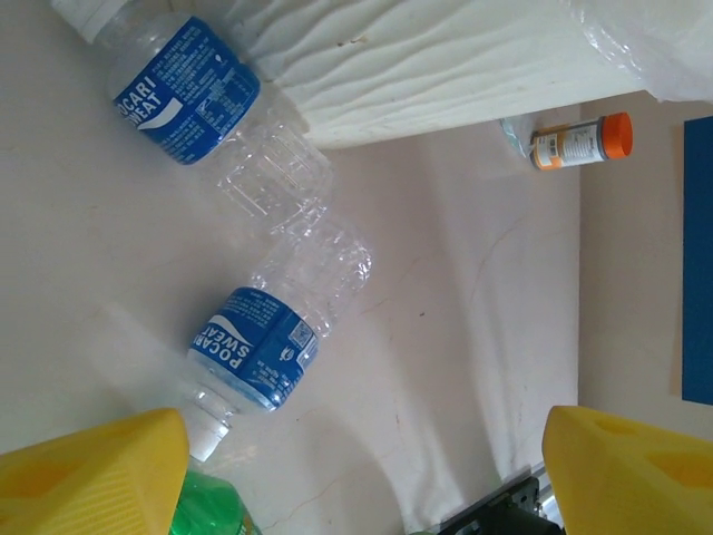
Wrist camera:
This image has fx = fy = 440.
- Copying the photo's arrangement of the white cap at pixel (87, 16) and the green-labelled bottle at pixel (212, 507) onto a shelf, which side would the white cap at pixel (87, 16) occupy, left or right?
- left
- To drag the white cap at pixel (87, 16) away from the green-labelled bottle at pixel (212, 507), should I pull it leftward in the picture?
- yes
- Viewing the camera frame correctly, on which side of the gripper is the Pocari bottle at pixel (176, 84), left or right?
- left
